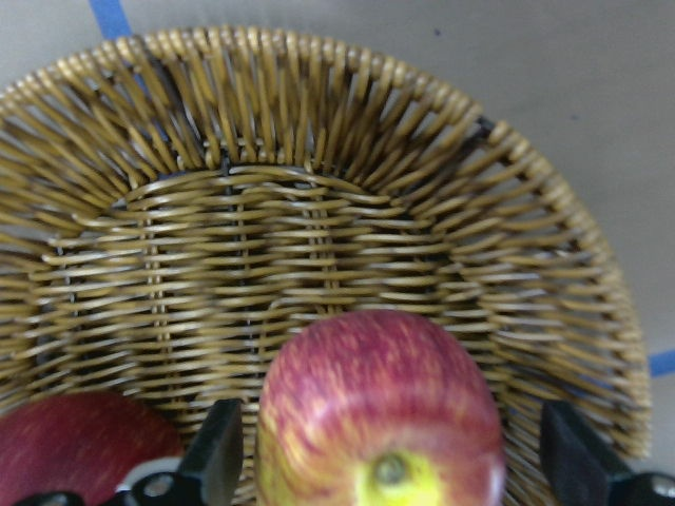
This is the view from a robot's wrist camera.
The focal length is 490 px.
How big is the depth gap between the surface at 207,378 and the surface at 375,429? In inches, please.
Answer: 2.3in
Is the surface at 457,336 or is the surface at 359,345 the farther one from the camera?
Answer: The surface at 457,336
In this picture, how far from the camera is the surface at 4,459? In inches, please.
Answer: 4.9in
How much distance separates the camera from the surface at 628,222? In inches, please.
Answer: 6.6in
